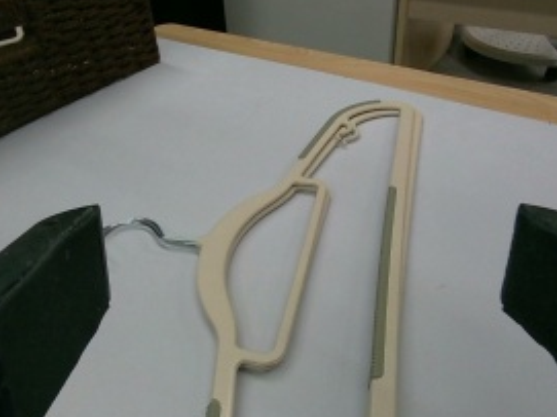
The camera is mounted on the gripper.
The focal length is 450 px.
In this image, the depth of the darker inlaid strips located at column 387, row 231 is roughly 292 mm.
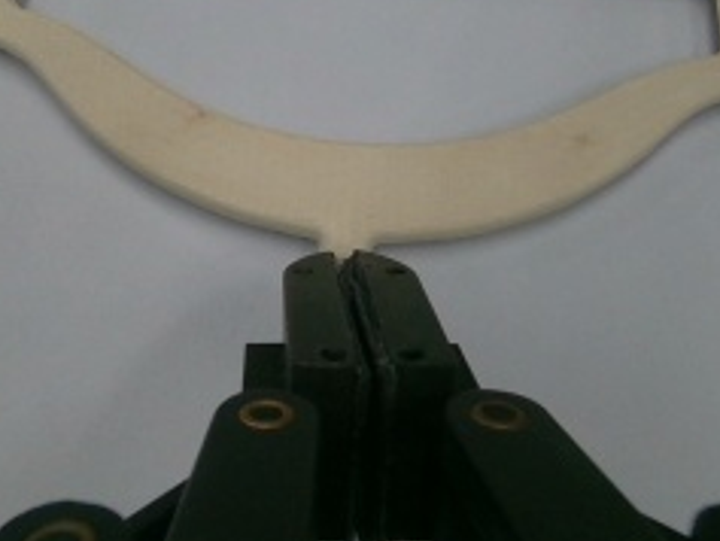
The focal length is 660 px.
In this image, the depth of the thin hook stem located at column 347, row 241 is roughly 103 mm.
